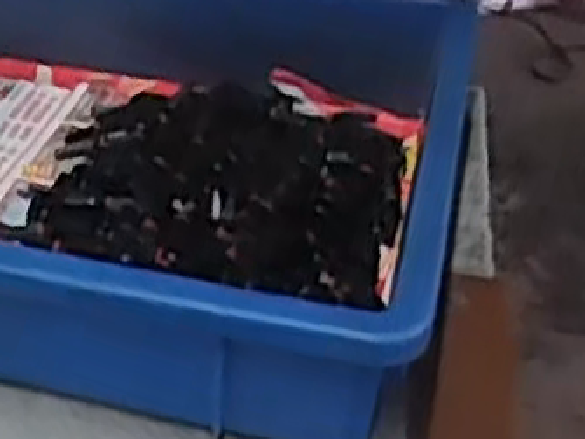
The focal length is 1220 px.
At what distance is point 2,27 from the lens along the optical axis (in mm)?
699

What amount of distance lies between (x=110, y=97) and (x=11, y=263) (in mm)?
259

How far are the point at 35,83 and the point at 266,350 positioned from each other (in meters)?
0.319

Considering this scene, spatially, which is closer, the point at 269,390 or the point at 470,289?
the point at 269,390

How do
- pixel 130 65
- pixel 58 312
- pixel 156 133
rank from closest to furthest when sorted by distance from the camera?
pixel 58 312
pixel 156 133
pixel 130 65

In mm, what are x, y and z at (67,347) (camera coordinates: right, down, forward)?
(-85, 49, 459)

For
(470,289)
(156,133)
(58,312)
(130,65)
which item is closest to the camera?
(58,312)

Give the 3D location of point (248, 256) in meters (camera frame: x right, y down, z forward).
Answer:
(-0.019, 0.016, 0.542)

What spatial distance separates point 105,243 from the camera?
1.817 ft

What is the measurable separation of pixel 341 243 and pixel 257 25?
0.146m

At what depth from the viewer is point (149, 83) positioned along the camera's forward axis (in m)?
0.698

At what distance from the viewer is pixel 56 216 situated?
56.4cm

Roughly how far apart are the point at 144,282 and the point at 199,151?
7.72 inches

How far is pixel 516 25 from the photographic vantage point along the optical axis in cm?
241.8

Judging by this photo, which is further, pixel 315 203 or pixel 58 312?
pixel 315 203

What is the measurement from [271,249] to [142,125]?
0.116 metres

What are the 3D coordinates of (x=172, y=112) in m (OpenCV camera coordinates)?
(-0.063, -0.056, 0.642)

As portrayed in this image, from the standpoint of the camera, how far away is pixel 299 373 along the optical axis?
0.448 m

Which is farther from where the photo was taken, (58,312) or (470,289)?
(470,289)

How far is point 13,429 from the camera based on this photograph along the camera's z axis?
0.478m

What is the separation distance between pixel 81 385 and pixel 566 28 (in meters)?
2.057

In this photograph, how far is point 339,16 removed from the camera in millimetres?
642

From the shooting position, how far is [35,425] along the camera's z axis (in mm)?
481
